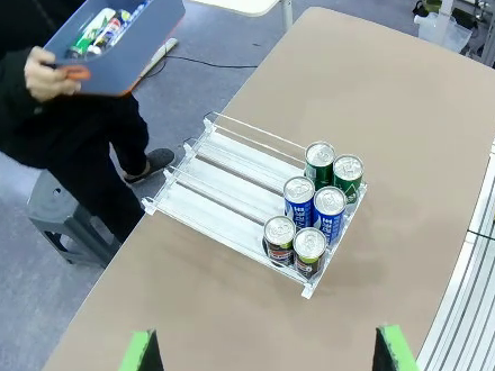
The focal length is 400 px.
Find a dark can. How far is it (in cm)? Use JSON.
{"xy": [309, 241], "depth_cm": 62.3}
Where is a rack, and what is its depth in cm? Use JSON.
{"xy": [223, 190], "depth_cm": 81.7}
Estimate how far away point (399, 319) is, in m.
0.676
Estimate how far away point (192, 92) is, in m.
2.182
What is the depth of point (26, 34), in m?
0.642
